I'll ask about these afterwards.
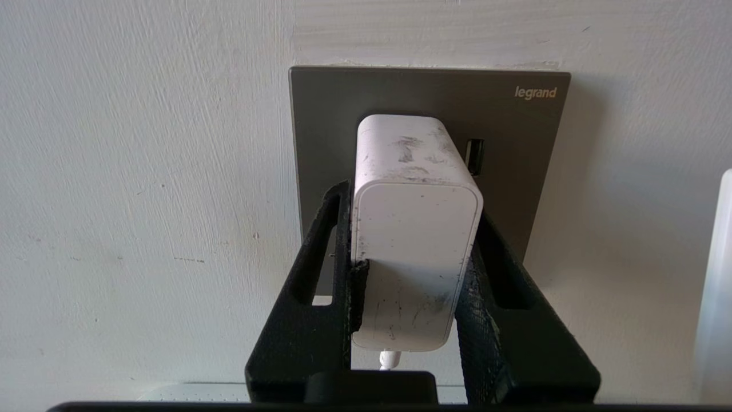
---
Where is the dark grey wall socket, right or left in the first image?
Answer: Right
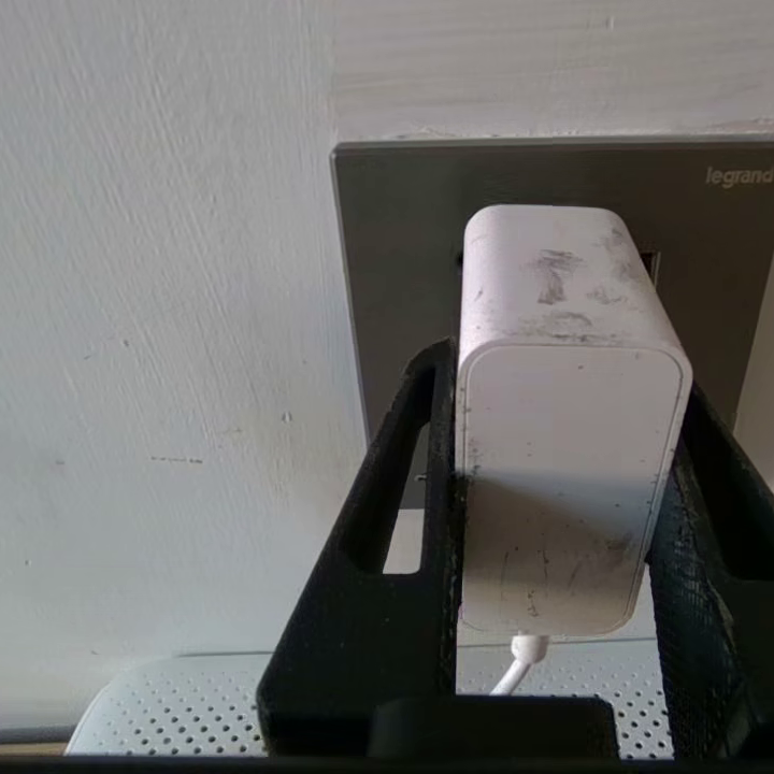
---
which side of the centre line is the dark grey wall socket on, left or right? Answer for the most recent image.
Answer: Right
